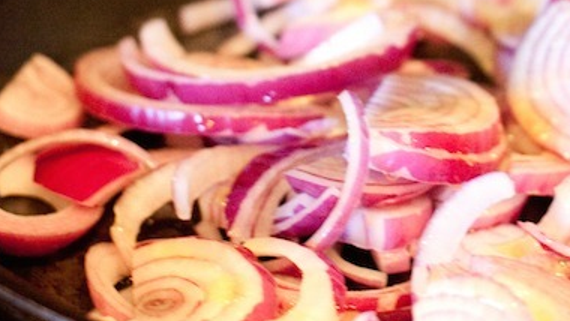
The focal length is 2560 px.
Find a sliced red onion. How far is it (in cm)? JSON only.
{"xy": [188, 117], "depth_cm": 73.1}
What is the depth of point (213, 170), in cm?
71.8
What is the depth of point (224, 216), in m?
0.698
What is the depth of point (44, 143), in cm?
72.4
